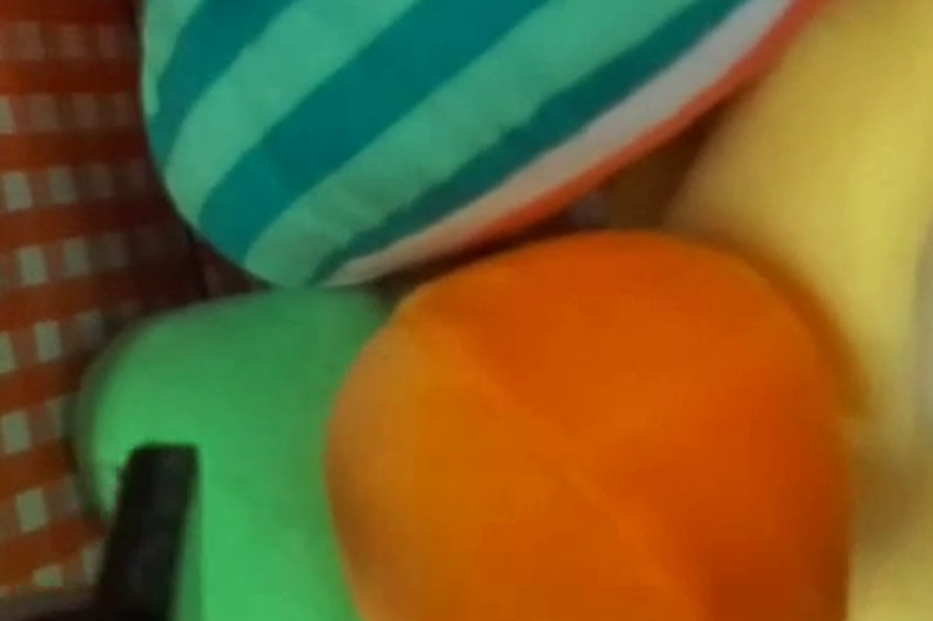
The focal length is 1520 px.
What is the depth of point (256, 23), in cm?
13.8
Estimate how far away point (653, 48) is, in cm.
12.7
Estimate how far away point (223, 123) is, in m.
0.149
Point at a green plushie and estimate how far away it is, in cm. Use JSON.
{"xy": [223, 372], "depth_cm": 19.2}
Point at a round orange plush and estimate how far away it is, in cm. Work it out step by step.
Location: (582, 430)
Opposite edges: (333, 505), (846, 505)
Size in pixels = 846 - 333 = 513 px
True size ~ 5.0 cm
Distance from the camera = focal length * true size / size in pixels = 1520 * 5.0 / 513 = 14.8 cm
